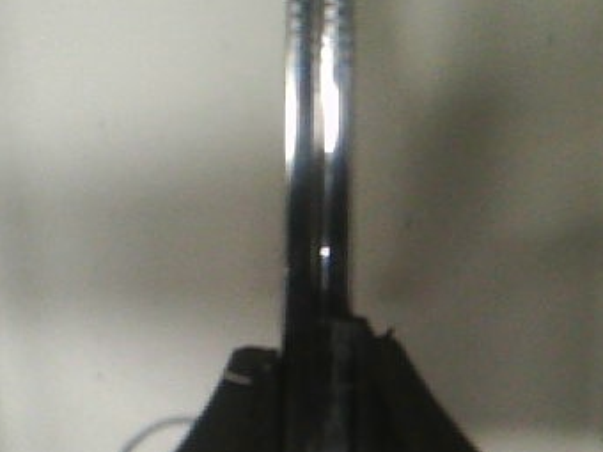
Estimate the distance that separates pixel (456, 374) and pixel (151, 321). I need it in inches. My estimate is 2 inches.
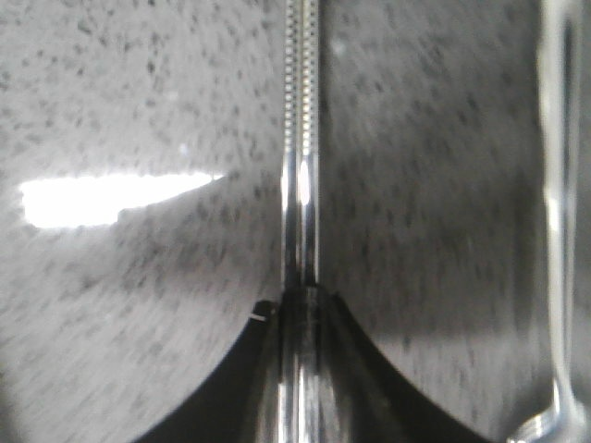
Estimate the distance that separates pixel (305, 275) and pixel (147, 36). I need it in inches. My estimate is 3 inches.
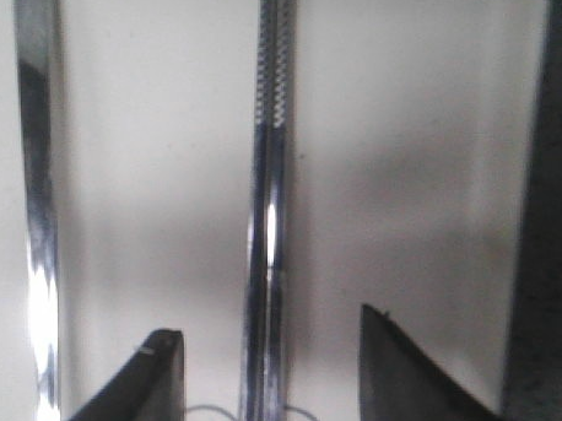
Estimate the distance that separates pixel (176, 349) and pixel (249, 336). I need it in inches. My estimate is 2 inches.
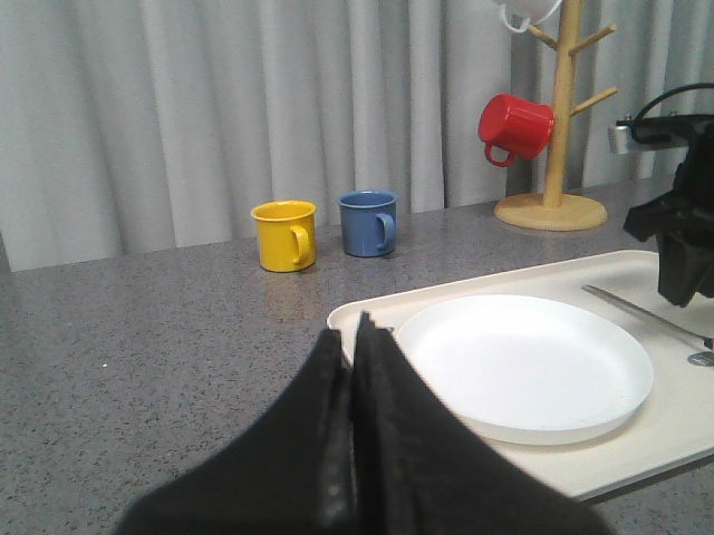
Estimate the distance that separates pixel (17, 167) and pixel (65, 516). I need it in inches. My estimate is 19 inches.
